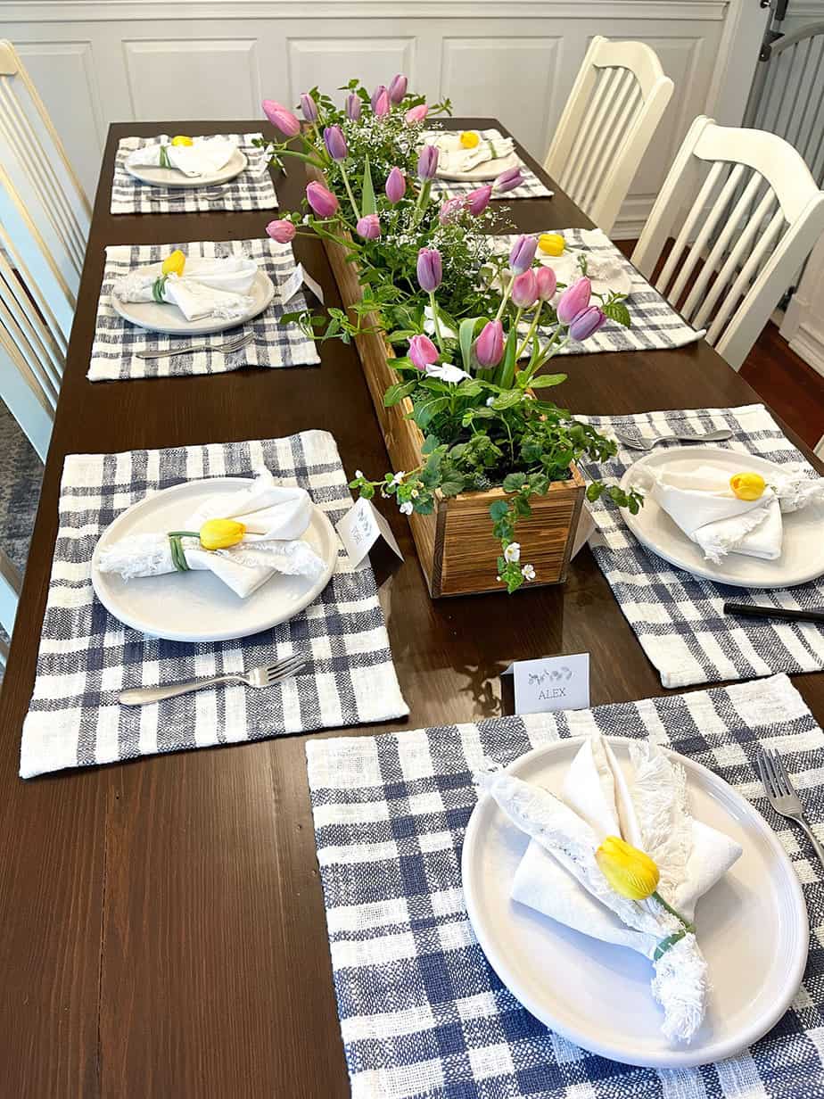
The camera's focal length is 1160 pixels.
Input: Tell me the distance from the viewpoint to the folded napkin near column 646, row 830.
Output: In camera coordinates, the folded napkin near column 646, row 830 has a depth of 40.6in.
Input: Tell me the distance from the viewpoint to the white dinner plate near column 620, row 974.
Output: In camera coordinates, the white dinner plate near column 620, row 974 has a depth of 39.0in.
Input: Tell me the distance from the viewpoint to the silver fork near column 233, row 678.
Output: In camera coordinates, the silver fork near column 233, row 678 has a depth of 48.2in.
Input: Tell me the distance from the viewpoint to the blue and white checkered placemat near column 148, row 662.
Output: In camera coordinates, the blue and white checkered placemat near column 148, row 662 has a depth of 48.8in.
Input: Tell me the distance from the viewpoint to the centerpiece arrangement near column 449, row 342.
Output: In camera coordinates, the centerpiece arrangement near column 449, row 342 has a depth of 52.5in.
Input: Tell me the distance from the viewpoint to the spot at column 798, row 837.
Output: In camera coordinates, the spot at column 798, row 837 has a depth of 43.7in.
